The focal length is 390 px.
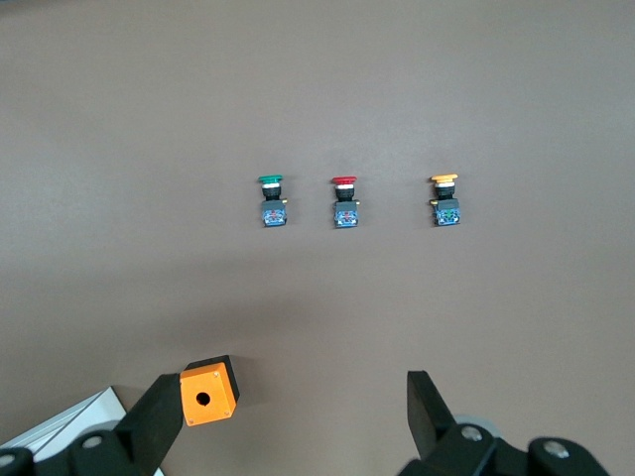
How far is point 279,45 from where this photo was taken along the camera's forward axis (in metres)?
0.589

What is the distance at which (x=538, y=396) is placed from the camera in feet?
2.134

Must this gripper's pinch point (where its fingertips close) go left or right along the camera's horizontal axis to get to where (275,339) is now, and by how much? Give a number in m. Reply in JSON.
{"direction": "left", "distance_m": 0.064}

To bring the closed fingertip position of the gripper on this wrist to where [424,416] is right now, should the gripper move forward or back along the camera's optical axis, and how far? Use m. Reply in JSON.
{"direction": "back", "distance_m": 0.041}

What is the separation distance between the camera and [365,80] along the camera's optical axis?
23.37 inches

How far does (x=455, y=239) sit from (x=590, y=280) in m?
0.235

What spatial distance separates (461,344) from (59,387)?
0.696 m

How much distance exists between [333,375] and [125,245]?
41.0cm

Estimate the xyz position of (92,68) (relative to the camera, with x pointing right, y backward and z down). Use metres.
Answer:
(-0.357, -0.598, -0.269)

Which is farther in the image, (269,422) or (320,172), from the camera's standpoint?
(269,422)

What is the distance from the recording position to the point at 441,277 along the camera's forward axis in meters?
0.629

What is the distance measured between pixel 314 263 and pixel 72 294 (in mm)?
410

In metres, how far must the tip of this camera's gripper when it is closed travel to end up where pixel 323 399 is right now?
0.538

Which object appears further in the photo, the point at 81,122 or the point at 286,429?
the point at 286,429

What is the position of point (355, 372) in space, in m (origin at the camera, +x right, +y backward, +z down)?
(0.061, -0.650, 0.225)

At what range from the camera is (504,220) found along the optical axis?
616 mm

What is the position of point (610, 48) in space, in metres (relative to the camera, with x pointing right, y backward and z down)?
(0.445, -0.583, -0.293)

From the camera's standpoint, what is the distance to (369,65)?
59.1cm

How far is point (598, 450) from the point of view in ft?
2.166

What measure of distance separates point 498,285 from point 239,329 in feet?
1.430

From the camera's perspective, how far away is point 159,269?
0.634 m

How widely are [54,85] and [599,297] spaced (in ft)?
3.107

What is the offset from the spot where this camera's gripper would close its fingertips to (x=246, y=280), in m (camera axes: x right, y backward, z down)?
(-0.110, -0.470, 0.007)

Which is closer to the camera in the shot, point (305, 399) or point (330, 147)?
point (330, 147)

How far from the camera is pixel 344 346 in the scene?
0.645m
